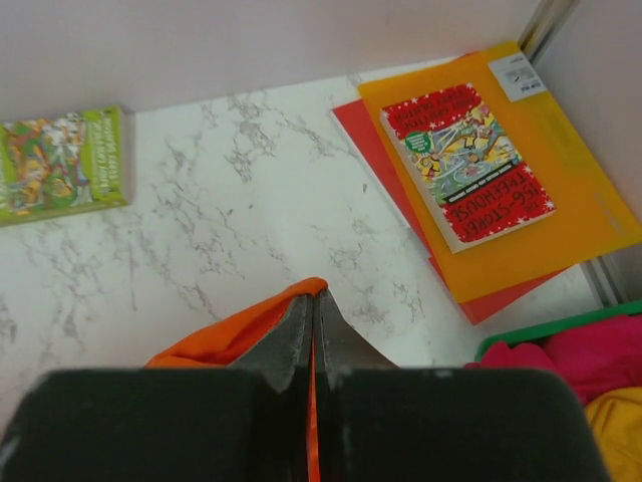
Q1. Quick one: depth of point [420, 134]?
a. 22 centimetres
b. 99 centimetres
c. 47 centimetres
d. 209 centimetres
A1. c.

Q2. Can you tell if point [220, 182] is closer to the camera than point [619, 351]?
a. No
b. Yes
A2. a.

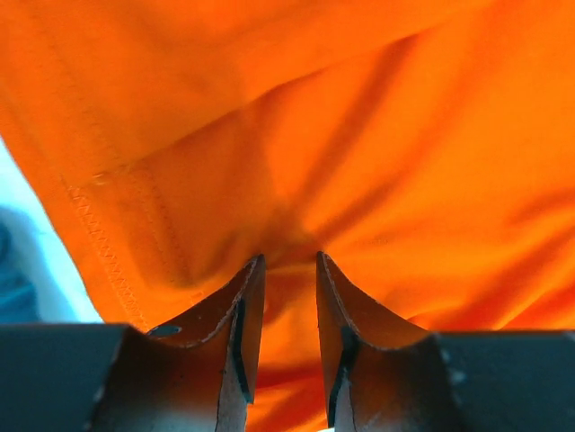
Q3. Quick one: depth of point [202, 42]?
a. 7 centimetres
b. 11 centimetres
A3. b.

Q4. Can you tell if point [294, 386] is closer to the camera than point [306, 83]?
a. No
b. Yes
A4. a.

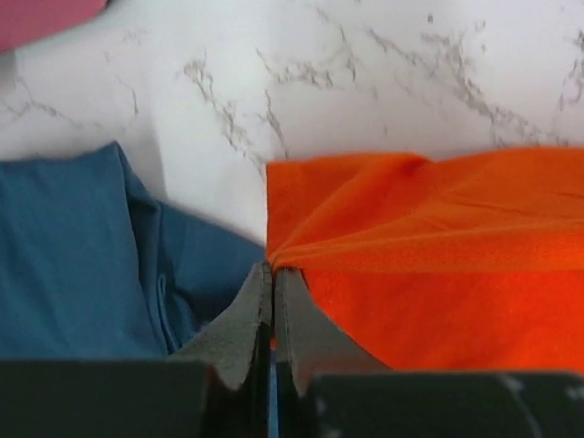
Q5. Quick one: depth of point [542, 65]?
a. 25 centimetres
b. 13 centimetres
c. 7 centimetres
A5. a.

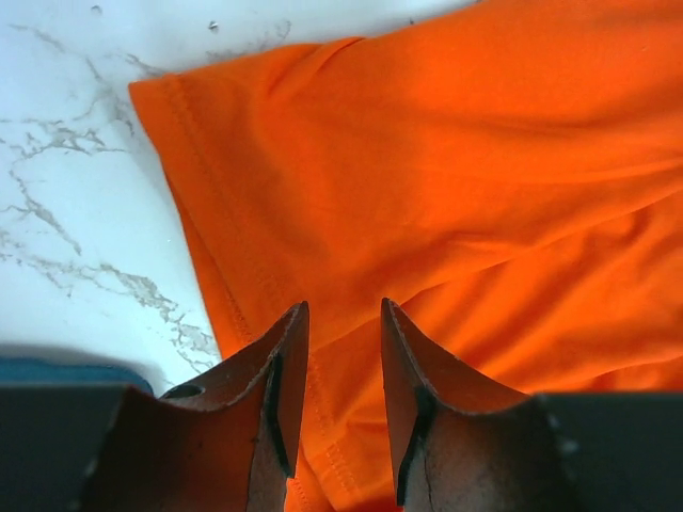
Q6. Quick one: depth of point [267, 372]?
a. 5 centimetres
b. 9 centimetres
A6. b.

